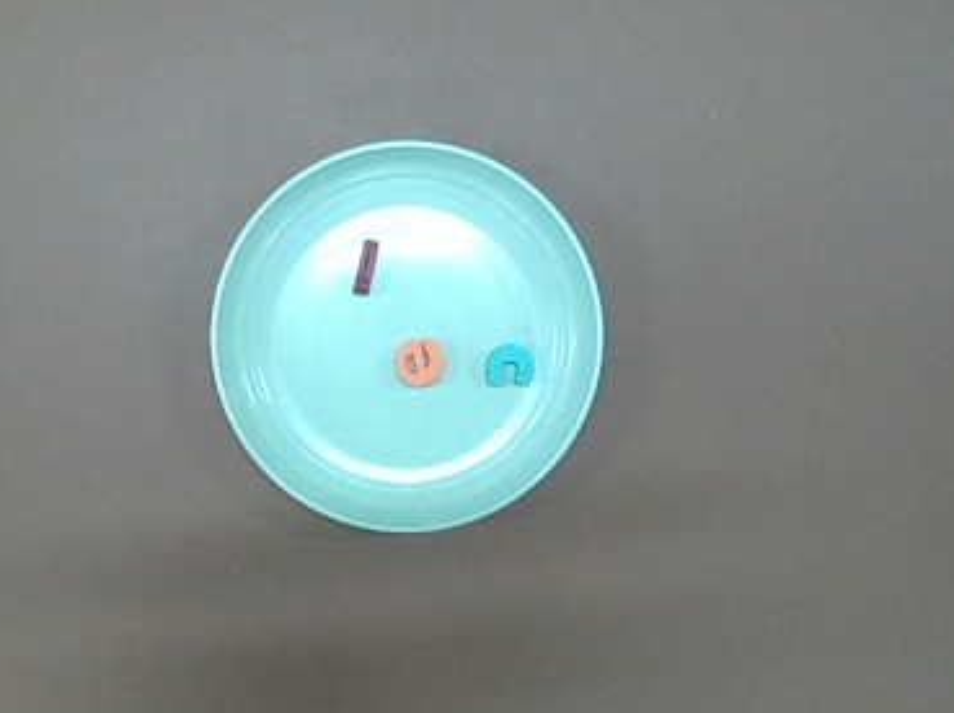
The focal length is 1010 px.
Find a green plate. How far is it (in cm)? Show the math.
Position in the image: (404, 463)
Edges: (210, 338), (603, 338)
Apparent size = 603 - 210 = 393 px
Real size: about 19.7 cm
Distance = focal length * real size / apparent size = 1010 * 19.7 / 393 = 50.6 cm
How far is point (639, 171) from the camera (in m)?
0.52
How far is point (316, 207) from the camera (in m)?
0.51
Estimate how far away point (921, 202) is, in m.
0.52
